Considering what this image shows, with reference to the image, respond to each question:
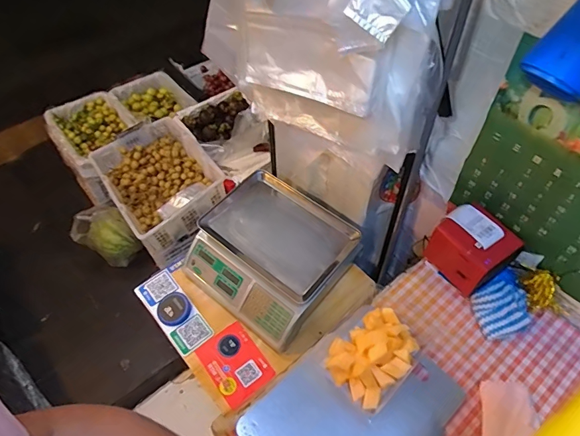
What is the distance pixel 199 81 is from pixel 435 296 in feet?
6.16

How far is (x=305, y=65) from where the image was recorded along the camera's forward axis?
0.72 metres

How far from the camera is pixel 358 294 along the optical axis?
109.1 cm

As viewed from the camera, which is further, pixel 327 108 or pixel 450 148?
pixel 450 148

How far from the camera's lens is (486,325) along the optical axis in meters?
0.81

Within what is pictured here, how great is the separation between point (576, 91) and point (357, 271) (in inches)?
26.70

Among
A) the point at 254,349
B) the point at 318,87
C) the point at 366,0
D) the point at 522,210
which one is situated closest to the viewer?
the point at 366,0

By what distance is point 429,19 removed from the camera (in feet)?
1.86

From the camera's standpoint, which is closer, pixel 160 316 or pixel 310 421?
pixel 310 421

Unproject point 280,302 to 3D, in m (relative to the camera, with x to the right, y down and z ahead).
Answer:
(-0.021, 0.192, 0.951)

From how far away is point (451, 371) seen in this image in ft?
2.51

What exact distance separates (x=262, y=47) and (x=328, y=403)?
2.117 feet

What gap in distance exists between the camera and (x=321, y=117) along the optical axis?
0.77 metres

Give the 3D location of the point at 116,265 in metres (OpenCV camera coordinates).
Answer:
(-0.748, 0.206, 1.807)

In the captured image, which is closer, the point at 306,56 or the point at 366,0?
the point at 366,0

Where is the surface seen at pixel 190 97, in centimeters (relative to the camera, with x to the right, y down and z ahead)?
(-53.2, -64.6, 223.2)

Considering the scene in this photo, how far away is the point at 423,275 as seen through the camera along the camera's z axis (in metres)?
0.88

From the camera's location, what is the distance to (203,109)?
5.927 feet

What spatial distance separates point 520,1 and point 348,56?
265mm

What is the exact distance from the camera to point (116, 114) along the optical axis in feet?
6.53

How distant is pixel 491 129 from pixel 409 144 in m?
0.16

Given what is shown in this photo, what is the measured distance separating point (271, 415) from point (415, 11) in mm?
678

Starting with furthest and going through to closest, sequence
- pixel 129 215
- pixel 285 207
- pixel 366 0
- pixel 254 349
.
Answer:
pixel 129 215
pixel 285 207
pixel 254 349
pixel 366 0
